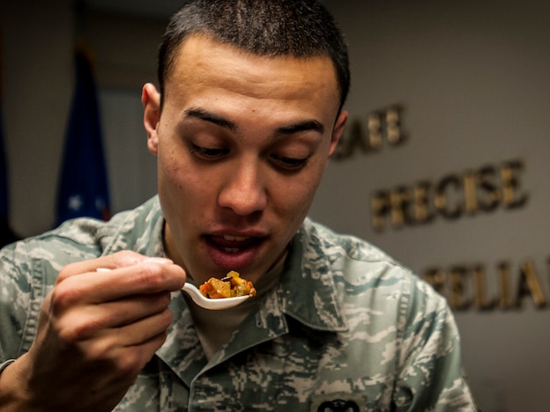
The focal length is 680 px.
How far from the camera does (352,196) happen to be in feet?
15.0

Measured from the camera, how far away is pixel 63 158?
4.37 meters

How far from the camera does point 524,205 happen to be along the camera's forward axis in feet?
11.0

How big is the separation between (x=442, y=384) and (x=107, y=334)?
867 millimetres

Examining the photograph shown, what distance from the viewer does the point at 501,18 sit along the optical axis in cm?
359

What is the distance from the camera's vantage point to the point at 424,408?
5.00 ft

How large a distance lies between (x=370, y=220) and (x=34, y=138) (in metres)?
2.25

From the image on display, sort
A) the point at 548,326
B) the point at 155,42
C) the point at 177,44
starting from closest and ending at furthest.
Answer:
the point at 177,44, the point at 548,326, the point at 155,42

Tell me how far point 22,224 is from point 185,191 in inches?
135

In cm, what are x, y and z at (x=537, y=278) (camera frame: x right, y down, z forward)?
(124, 35, 328)

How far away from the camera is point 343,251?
172 cm

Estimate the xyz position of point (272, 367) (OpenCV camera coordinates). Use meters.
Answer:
(0.00, 0.35, 1.49)

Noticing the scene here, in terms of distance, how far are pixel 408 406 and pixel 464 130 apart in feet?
8.15

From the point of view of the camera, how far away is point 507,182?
3446 mm

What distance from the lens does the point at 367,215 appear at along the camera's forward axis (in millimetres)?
4437

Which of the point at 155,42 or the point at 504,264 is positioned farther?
the point at 155,42

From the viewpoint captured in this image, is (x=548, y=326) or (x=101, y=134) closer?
(x=548, y=326)

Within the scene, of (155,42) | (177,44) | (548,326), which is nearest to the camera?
(177,44)

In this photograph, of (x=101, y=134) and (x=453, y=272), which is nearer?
(x=453, y=272)

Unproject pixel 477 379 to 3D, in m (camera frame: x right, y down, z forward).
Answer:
(1.06, 0.91, 3.61)

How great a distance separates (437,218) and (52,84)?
2.63 m

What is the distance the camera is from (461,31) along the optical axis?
3.83m

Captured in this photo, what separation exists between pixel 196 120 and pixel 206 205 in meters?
0.16
